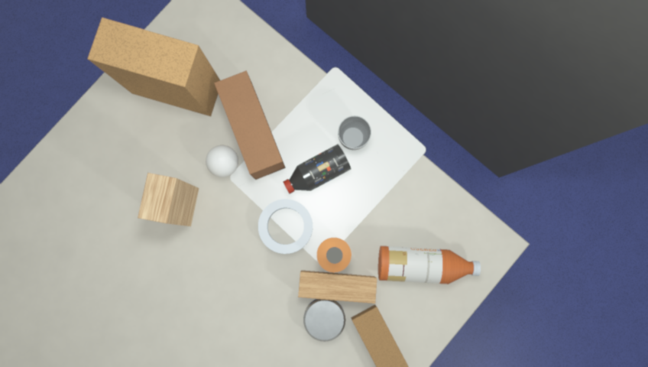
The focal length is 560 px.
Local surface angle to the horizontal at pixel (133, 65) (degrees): 0
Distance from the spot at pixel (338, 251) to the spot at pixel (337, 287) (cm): 11.8
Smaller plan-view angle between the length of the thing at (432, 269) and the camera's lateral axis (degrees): 3
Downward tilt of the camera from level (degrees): 84
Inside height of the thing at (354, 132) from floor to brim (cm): 5.9
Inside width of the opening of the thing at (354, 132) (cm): 6.5
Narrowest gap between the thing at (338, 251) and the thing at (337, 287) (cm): 0.6
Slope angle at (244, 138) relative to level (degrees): 0
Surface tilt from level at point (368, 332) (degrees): 0
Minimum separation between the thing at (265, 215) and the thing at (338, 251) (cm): 2.4
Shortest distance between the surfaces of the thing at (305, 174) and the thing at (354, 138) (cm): 0.6
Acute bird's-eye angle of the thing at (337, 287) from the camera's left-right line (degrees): 5
